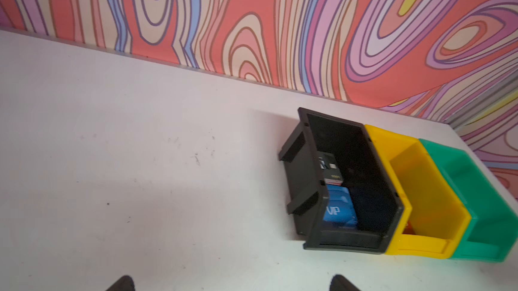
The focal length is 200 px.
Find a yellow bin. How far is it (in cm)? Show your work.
Location: (437, 214)
Edges: (412, 137), (432, 257)
Apparent size = sqrt((432 - 412)**2 + (257 - 137)**2) = 122 px
Actual size ~ 18.3 cm
Distance from the camera = focal length * actual size / apparent size = 200 * 18.3 / 122 = 30.0 cm
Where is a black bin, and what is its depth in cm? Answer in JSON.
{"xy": [323, 133], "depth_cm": 32.9}
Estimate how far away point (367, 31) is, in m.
0.43
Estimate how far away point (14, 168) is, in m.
0.22
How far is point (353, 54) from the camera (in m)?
0.46
